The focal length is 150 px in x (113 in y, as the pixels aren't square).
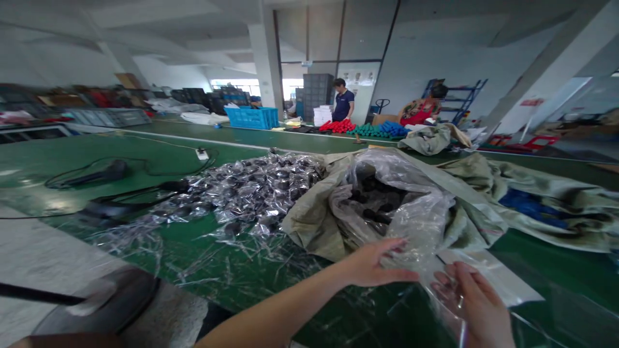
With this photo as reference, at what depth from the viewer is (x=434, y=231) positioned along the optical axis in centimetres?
38.8

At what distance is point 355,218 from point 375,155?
308 mm

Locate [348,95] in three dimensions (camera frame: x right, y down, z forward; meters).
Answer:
(0.591, -1.842, 2.580)

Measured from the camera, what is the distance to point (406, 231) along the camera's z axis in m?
0.400

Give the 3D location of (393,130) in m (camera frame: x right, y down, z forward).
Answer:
(0.901, -0.683, 1.691)

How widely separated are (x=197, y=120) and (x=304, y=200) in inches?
94.65

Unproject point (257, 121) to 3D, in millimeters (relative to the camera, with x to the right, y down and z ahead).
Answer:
(-681, -870, 1819)

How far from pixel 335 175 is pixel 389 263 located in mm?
321

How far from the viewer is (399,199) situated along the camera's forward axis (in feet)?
1.932

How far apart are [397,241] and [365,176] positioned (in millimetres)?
548

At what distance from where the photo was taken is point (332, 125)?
1965mm

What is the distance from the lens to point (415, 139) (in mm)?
1224

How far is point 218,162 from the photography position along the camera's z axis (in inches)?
45.03

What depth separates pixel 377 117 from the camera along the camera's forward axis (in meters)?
3.673

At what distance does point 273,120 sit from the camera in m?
1.985

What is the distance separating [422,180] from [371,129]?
147.6 cm

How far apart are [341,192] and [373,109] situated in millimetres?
5075

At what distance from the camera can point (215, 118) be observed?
2.138 meters
